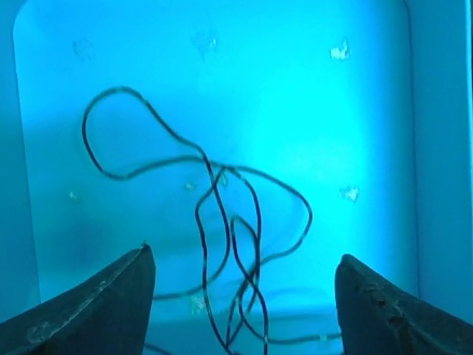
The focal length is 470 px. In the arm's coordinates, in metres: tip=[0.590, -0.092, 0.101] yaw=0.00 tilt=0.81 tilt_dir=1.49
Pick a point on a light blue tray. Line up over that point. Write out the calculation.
Light blue tray: at (289, 40)
Going straight down, the gripper lands at: (229, 227)
Offset right in the image: about 0.028 m
Offset up in the image: about 0.088 m
Image right, in the arm's axes = (cos(yaw), sin(yaw)) = (cos(0.00), sin(0.00)) = (1.000, 0.000)
Image up, in the arm's axes = (-sin(yaw), cos(yaw)) = (0.000, 1.000)
Move = offset right * image right + offset up * image up = 0.028 * (1.000, 0.000) + 0.088 * (0.000, 1.000) = (0.028, 0.088) m
New position = tip + move = (0.590, -0.092) + (0.028, 0.088) = (0.618, -0.004) m
Length of the move = sqrt(0.028^2 + 0.088^2) = 0.092 m
Lined up before the move (within 0.02 m)? 0.092 >= 0.02, so no
